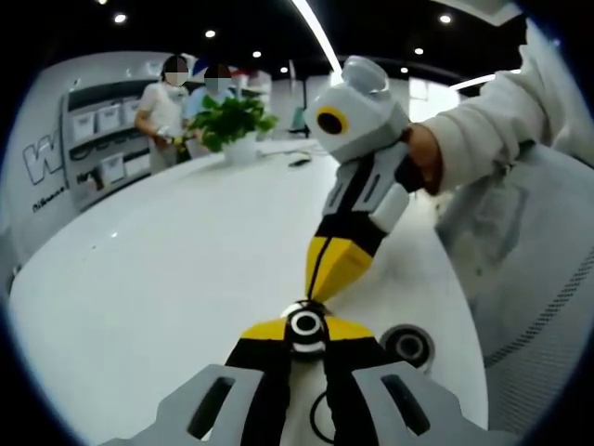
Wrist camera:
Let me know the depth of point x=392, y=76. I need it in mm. 3561 mm
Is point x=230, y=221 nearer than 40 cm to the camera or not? yep
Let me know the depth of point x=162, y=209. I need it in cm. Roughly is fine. 37 cm
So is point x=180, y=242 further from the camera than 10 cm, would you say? yep
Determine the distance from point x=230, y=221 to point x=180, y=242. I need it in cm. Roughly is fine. 9 cm
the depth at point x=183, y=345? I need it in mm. 115 mm
